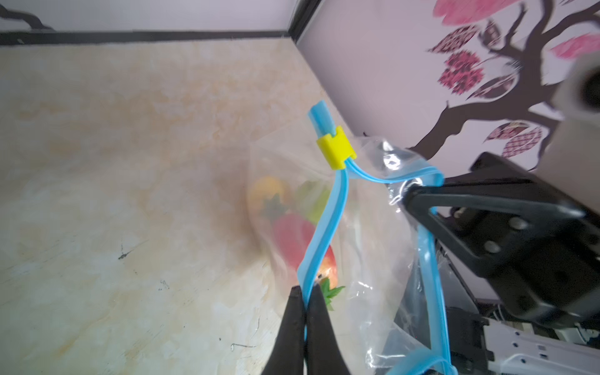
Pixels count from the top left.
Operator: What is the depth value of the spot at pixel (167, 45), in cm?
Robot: It's roughly 39.1 cm from the lens.
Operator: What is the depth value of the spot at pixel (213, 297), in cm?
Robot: It's roughly 29.3 cm from the lens.
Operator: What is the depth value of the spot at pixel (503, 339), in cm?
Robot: It's roughly 33.6 cm from the lens.
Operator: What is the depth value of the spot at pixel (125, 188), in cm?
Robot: It's roughly 28.1 cm from the lens.
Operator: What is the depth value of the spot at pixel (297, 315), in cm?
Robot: It's roughly 7.3 cm from the lens.
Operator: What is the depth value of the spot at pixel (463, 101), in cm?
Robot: It's roughly 49.4 cm from the lens.
